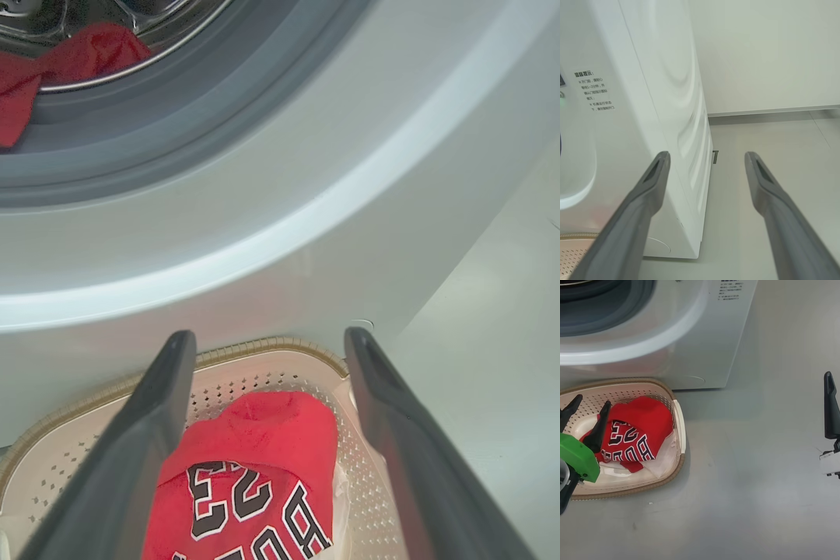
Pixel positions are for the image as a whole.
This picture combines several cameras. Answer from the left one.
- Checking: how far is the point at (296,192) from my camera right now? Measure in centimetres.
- It's 16.8 cm away.
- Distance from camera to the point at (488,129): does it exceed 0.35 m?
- no
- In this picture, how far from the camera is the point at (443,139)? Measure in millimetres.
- It's 151 mm away.
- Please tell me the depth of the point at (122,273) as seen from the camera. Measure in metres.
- I'd say 0.172 m.
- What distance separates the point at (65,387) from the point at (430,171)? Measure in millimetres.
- Roughly 225 mm.
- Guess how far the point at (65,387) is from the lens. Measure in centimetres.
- 21.7 cm or so.
